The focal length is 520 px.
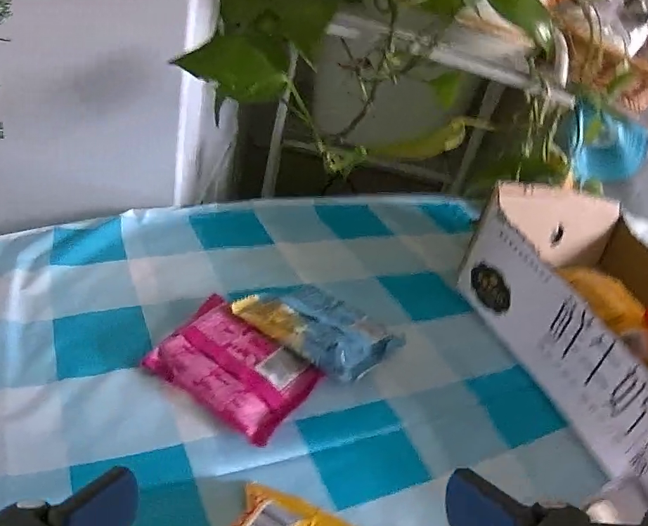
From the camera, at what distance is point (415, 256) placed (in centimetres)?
42.4

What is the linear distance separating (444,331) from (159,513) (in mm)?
218

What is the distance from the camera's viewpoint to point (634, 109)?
1.746 ft

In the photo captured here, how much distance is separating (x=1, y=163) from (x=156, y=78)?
0.160 meters

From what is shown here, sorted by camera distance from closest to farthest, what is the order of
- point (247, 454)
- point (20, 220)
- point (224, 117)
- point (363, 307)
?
point (247, 454) → point (363, 307) → point (20, 220) → point (224, 117)

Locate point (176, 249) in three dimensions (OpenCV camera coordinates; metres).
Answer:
(-0.105, -0.011, 0.368)

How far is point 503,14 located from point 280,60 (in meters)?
0.156

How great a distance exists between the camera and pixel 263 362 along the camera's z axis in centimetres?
26.7

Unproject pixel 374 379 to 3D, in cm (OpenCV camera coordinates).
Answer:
(2.8, 6.5, 28.8)

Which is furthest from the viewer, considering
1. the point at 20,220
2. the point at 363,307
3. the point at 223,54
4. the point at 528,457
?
the point at 20,220

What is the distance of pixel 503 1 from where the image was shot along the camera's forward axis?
0.317 m

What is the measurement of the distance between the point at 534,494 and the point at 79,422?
0.239m

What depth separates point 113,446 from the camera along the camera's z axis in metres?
0.218

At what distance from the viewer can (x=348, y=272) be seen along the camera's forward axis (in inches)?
15.08

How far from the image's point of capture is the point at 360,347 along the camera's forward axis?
0.274m

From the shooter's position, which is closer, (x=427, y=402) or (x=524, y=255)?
(x=427, y=402)

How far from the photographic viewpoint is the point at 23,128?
361 millimetres

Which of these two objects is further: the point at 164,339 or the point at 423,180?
the point at 423,180

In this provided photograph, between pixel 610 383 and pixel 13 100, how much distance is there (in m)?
0.455

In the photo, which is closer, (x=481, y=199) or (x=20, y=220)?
(x=20, y=220)

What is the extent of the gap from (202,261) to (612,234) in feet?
1.200

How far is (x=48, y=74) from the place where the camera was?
0.337 m

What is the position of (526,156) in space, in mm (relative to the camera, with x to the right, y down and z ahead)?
(170, -94, 416)
